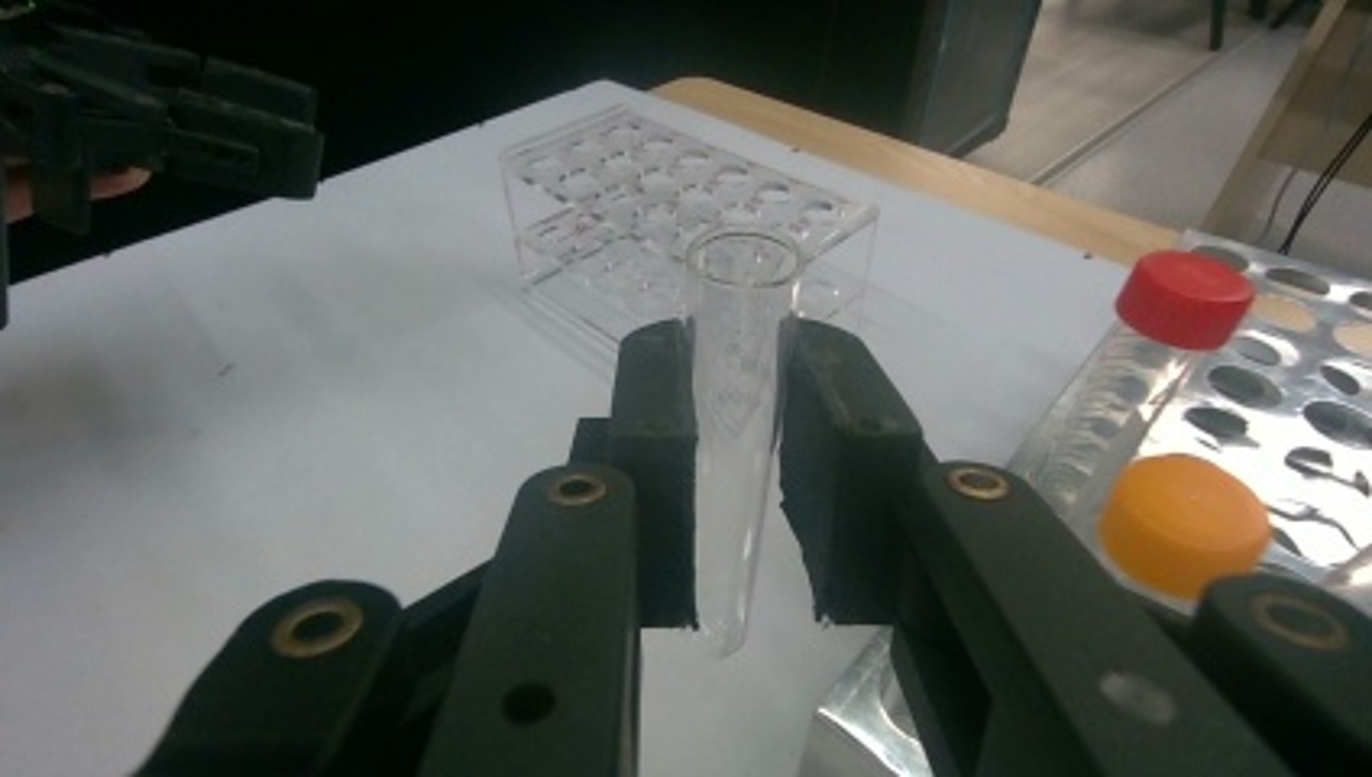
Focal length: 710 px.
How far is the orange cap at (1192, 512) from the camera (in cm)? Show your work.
Physical size: about 2.2 cm
Edges: (1145, 583), (1222, 468)
Size in pixels = sqrt((1222 - 1145)^2 + (583 - 468)^2) = 138 px
Depth = focal length * physical size / size in pixels = 710 * 2.2 / 138 = 11.3 cm
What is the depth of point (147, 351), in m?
0.335
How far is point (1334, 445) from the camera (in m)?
0.184
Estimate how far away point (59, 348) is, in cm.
33.6
